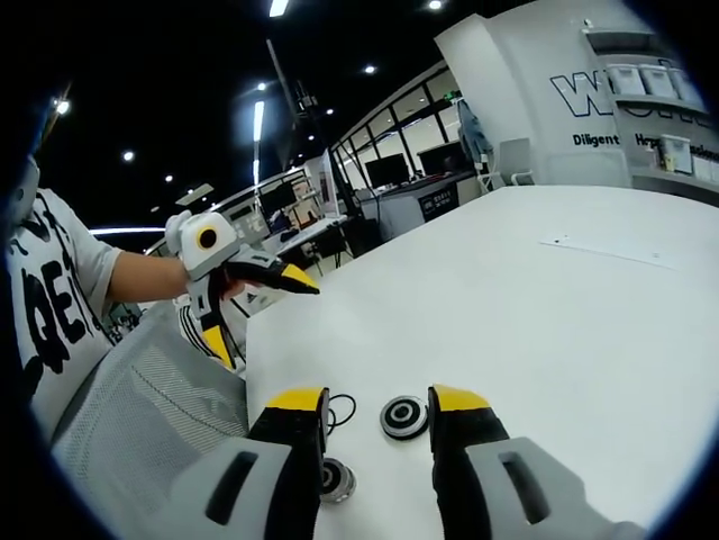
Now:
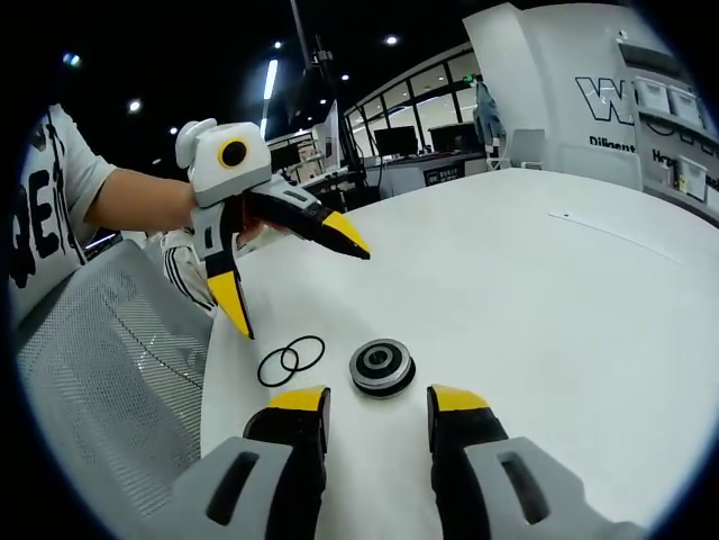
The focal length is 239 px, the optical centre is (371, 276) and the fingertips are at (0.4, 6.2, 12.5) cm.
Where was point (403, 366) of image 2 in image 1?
[422, 415]
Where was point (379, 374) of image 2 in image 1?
[403, 424]
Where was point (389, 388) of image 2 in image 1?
[412, 434]
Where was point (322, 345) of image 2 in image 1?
[353, 402]
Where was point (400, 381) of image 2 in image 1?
[420, 428]
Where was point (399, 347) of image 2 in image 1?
[417, 401]
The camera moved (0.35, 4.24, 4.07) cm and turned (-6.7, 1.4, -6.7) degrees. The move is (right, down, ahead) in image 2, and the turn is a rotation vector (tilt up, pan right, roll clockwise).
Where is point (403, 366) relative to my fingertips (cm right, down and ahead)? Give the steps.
Match in image 1: (422, 415)
Lens distortion: too large to triangulate
Depth ≈ 14.6 cm
Right of the camera ≈ 2.1 cm
Down from the camera ≈ 5.8 cm
From the fingertips = (right, down, depth) - fingertips = (2.1, 5.8, 14.6) - (0.4, 6.2, 12.5) = (1.7, -0.4, 2.1) cm
If I closed now, would that point be between the fingertips? no
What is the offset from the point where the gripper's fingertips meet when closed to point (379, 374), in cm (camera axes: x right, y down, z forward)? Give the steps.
Match in image 1: (403, 424)
Lens distortion: too large to triangulate
Depth ≈ 14.5 cm
Right of the camera ≈ 0.5 cm
Down from the camera ≈ 6.3 cm
From the fingertips = (right, down, depth) - fingertips = (0.5, 6.3, 14.5) - (0.4, 6.2, 12.5) = (0.1, 0.1, 2.0) cm
If I closed now, would that point be between the fingertips? no
